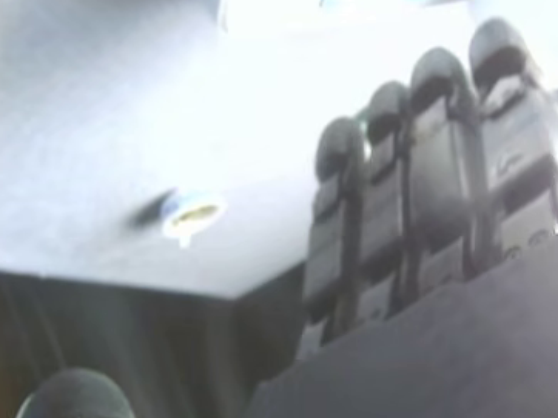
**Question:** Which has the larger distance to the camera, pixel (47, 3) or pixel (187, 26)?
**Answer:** pixel (187, 26)

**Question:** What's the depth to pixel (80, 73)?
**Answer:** 8.7 in

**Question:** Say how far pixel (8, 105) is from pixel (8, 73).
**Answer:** 0.7 in

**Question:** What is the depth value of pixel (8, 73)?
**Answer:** 8.1 in

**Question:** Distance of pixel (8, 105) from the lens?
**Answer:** 8.6 in

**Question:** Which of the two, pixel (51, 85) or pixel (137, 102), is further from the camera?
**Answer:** pixel (137, 102)

